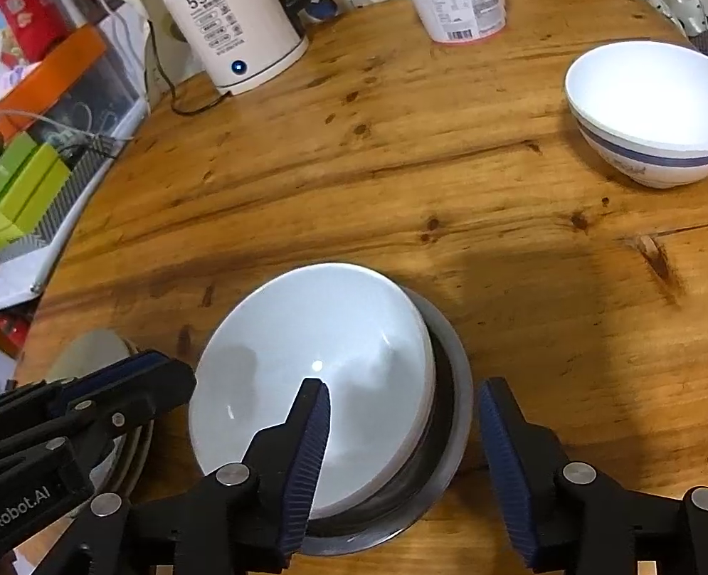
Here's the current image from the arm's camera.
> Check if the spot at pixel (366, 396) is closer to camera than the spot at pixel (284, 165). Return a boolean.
true
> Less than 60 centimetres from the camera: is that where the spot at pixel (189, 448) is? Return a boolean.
true
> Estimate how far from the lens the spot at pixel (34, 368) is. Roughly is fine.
39 centimetres
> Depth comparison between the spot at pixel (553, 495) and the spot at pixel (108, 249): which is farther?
the spot at pixel (108, 249)
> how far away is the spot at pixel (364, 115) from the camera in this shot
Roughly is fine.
37 centimetres
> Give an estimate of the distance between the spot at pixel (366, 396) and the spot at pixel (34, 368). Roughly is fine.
43 centimetres
